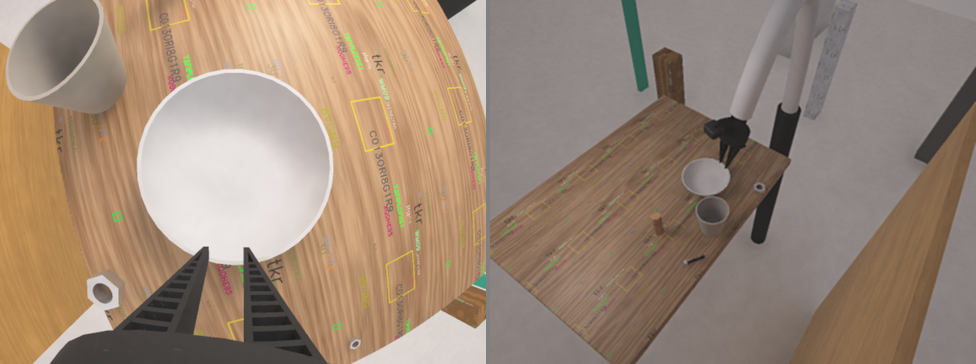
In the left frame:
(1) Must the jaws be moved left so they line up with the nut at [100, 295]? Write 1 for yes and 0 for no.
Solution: 1
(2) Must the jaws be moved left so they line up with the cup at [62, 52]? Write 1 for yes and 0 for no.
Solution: 1
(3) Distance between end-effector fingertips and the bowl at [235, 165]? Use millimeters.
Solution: Estimated at 78 mm.
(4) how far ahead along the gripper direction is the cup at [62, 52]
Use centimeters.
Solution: Around 3.2 cm to go.
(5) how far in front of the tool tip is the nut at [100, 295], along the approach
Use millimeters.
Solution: 24 mm ahead.
